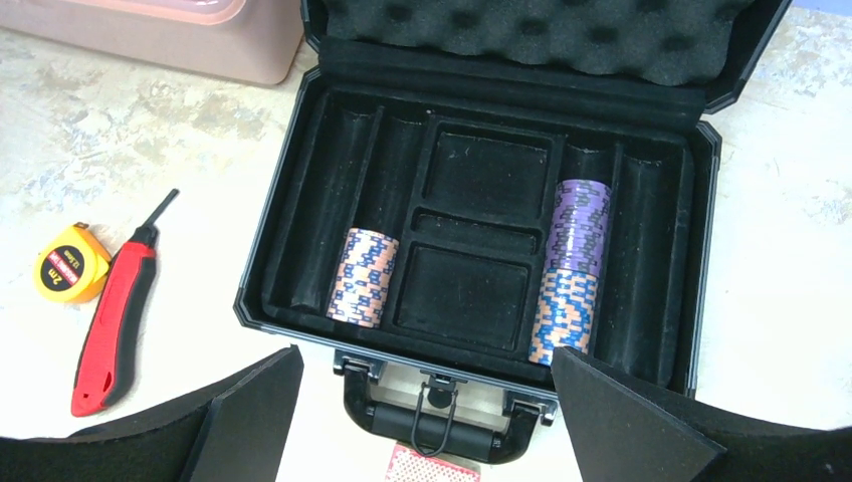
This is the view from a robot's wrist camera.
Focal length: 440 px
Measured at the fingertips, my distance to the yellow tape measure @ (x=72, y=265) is 37.5 centimetres.
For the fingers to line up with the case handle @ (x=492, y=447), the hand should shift 4.5 centimetres to the right.
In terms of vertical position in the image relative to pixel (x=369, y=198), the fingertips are further down.
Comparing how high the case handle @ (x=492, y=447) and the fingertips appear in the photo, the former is lower.
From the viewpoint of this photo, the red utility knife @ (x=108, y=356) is 34.7 centimetres away.
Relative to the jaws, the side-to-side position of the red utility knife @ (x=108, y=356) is 25.9 centimetres to the left.
